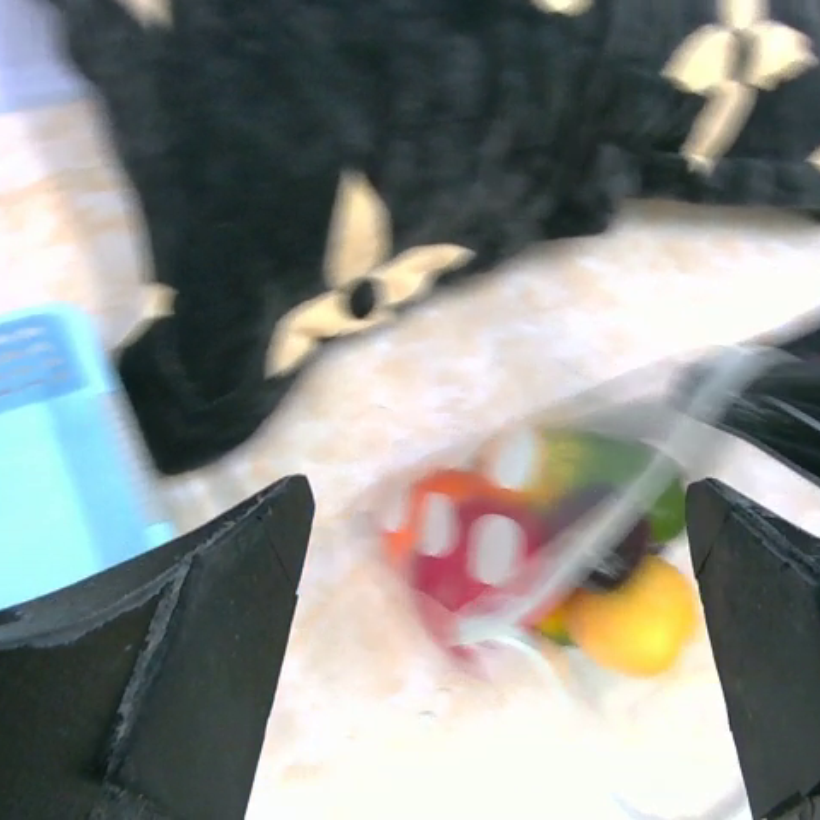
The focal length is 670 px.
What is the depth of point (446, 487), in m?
0.365
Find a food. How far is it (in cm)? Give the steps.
Position in the image: (636, 627)
Endpoints: (618, 587), (662, 672)
Apparent size = √((662 − 618)² + (672 − 587)²) = 96 px
Actual size ≈ 4.3 cm
Distance from the camera = focal length × actual size / apparent size = 670 × 4.3 / 96 = 30.0 cm
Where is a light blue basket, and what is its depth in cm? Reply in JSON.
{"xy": [48, 504], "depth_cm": 39.2}
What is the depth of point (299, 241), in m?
0.372
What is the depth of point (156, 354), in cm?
37.3
